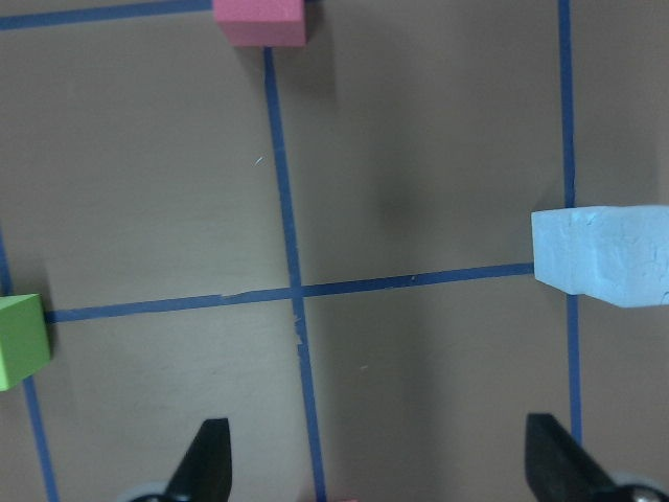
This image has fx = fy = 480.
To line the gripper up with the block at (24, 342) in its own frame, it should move 256 millimetres left and 36 millimetres down.
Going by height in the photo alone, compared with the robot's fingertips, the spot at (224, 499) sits lower.
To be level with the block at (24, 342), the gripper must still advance 210 millimetres.
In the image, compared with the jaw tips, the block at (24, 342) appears higher.
